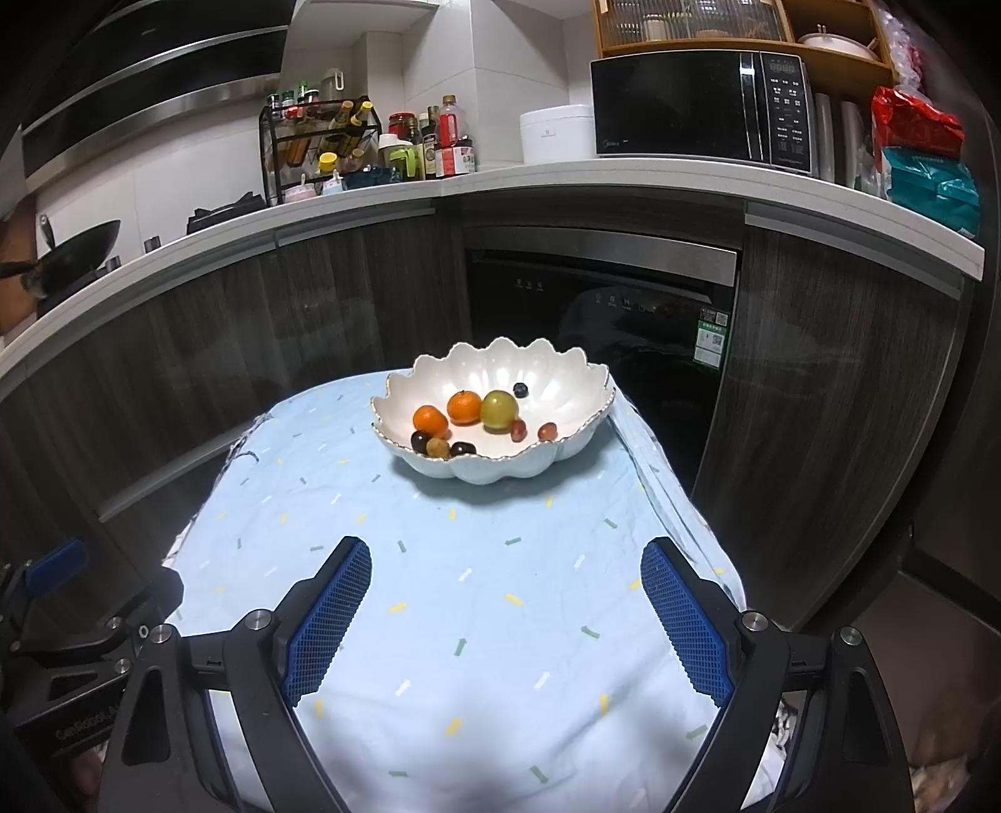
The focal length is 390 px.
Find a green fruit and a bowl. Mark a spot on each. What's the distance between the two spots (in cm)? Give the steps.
Green fruit: at (498, 410), depth ≈ 44.7 cm
Bowl: at (571, 393), depth ≈ 48.9 cm
Offset in the image plane ≈ 9.6 cm
Depth offset = 48.9 − 44.7 = 4.2 cm
Total distance = √(offset in the image plane² + depth offset²) = √(9.6² + 4.2²) = 10.5 cm
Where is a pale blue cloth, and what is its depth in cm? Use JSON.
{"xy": [505, 667], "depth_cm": 23.1}
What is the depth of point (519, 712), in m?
0.200
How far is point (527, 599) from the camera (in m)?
0.281
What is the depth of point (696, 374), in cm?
52.1
